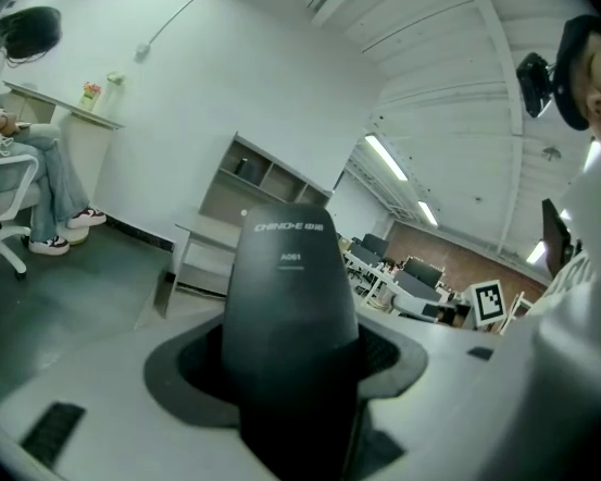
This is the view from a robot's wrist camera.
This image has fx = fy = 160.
1. the black telephone handset at (290, 309) or the point at (405, 106) nearer to camera
a: the black telephone handset at (290, 309)
b: the point at (405, 106)
a: the black telephone handset at (290, 309)
2. the point at (382, 263) or the point at (250, 108) nearer to camera
a: the point at (382, 263)
b: the point at (250, 108)
b: the point at (250, 108)
3. the point at (374, 84) or the point at (438, 279) nearer to camera
a: the point at (438, 279)
b: the point at (374, 84)
b: the point at (374, 84)
4. the point at (342, 143) or the point at (380, 200) nearer to camera
a: the point at (380, 200)
b: the point at (342, 143)
b: the point at (342, 143)
